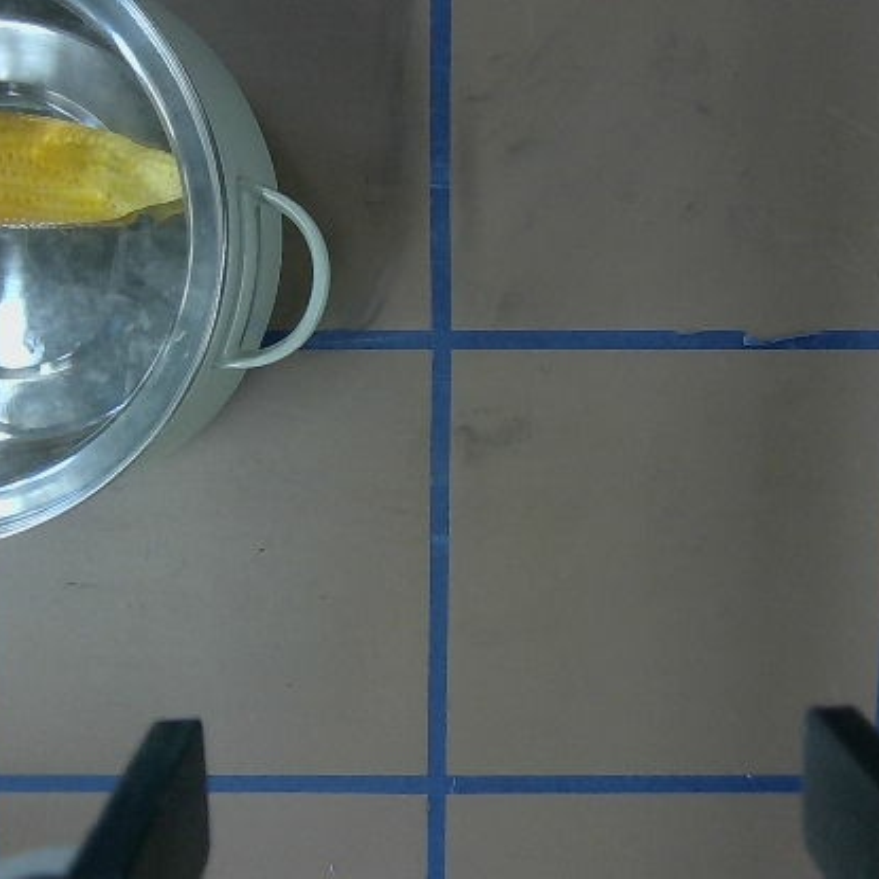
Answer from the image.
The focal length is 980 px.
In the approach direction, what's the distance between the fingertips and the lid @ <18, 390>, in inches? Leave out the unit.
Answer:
9.9
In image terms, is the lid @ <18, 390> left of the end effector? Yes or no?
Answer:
yes
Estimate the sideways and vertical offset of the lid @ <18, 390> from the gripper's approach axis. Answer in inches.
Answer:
left by 7.1 and up by 1.1
